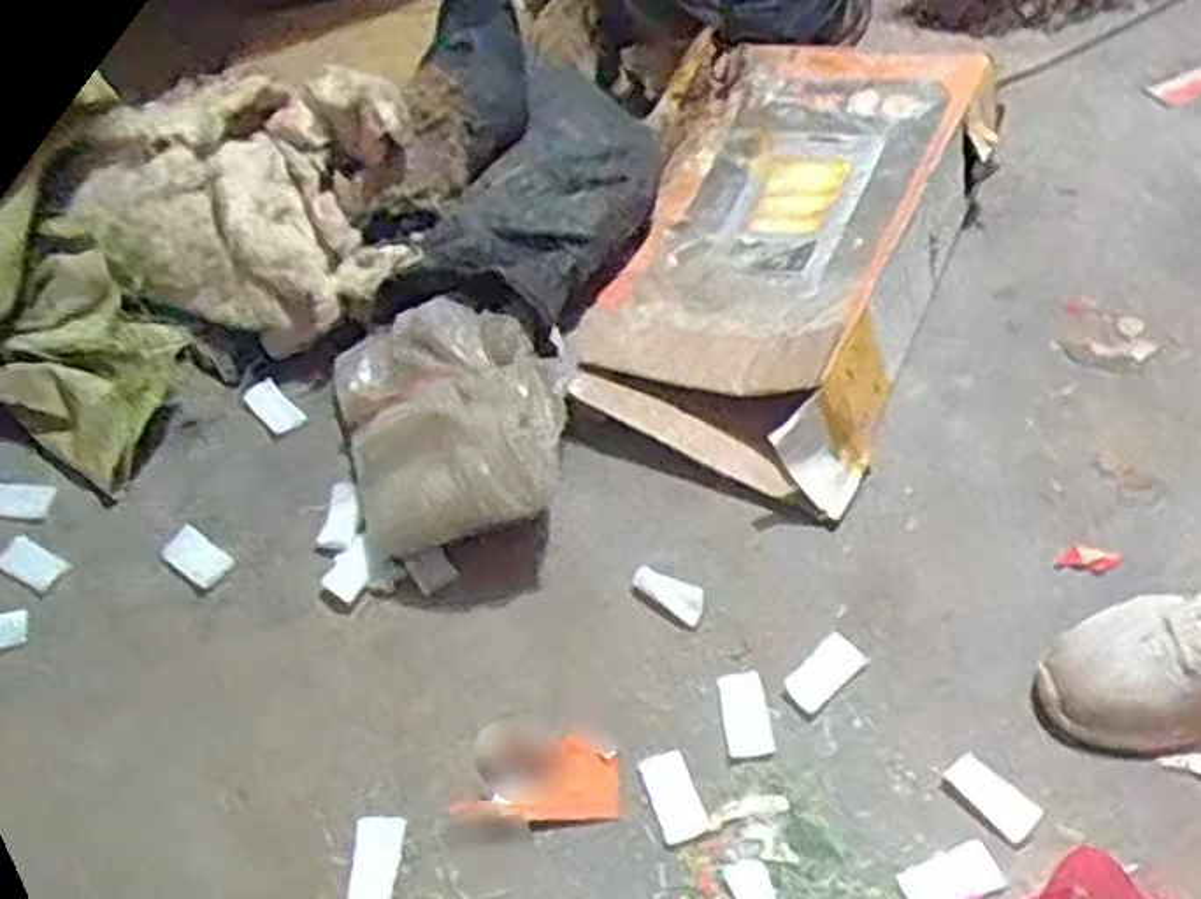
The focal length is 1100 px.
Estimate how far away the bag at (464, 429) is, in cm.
102.0
